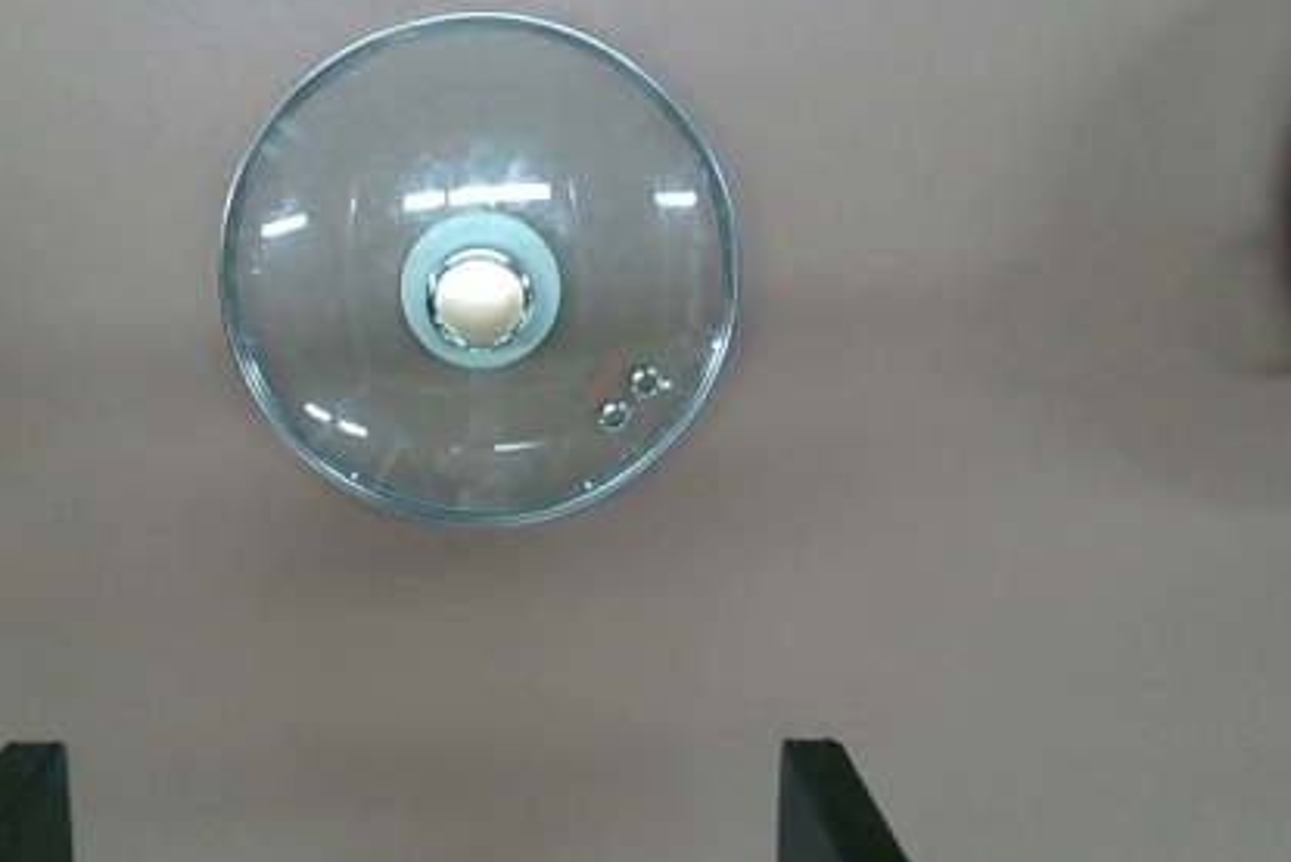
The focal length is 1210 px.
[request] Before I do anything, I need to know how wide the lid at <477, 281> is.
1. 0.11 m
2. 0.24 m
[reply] 2
